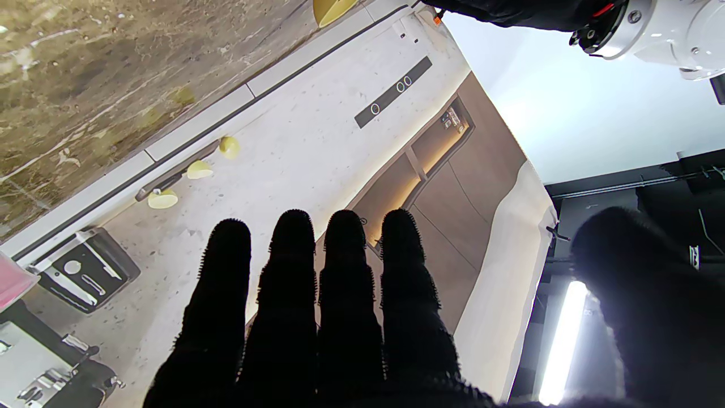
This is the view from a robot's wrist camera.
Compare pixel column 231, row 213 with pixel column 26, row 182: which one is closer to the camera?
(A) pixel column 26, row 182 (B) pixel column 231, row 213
A
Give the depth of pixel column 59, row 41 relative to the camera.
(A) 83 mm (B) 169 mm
B
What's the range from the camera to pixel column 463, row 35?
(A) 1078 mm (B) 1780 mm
A
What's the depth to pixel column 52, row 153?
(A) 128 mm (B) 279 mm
B
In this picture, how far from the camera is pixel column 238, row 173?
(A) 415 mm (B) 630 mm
B
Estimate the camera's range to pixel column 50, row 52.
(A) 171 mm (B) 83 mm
A
